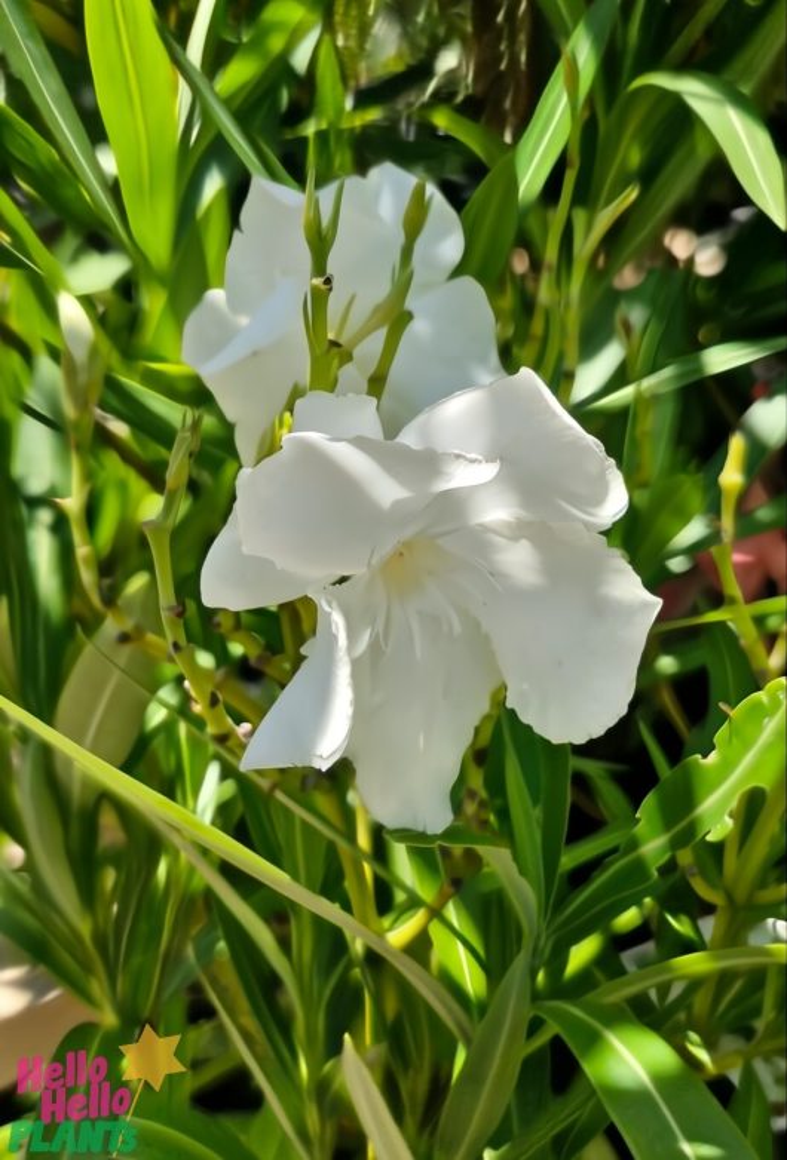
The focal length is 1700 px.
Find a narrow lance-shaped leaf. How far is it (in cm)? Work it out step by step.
Position in the image: (685, 809)
Endpoints: (560, 942), (783, 678)
Size in pixels = √((783 - 560)² + (942 - 678)²) = 346 px
Actual size ≈ 4.2 cm
Depth = focal length × actual size / size in pixels = 1700 × 4.2 / 346 = 20.6 cm
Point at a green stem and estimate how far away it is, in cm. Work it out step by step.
Position in the image: (175, 607)
Endpoints: (178, 432), (217, 743)
Size in pixels = √((217 - 178)² + (743 - 432)²) = 313 px
Actual size ≈ 3.3 cm
Depth = focal length × actual size / size in pixels = 1700 × 3.3 / 313 = 17.9 cm
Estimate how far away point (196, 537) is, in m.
0.218
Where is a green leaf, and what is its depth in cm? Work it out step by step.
Position in the image: (536, 803)
Endpoints: (514, 714), (547, 913)
Size in pixels = √((547 - 514)² + (913 - 714)²) = 202 px
Actual size ≈ 2.5 cm
Depth = focal length × actual size / size in pixels = 1700 × 2.5 / 202 = 21.0 cm
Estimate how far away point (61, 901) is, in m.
0.227
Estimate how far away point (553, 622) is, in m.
0.177
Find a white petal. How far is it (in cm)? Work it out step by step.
Position in the image: (342, 499)
Endpoints: (241, 522), (496, 466)
Size in pixels = √((496 - 241)² + (522 - 466)²) = 261 px
Actual size ≈ 2.6 cm
Depth = focal length × actual size / size in pixels = 1700 × 2.6 / 261 = 16.9 cm
